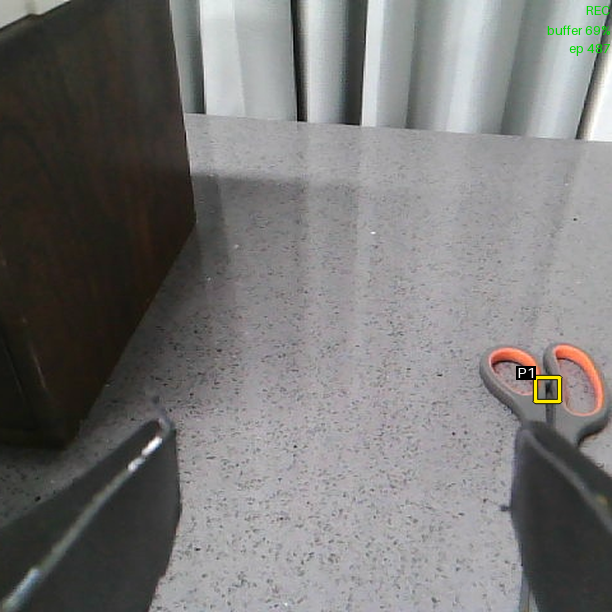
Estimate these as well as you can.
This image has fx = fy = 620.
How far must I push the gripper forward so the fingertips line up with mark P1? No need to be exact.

249 mm

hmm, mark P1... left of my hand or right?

Right

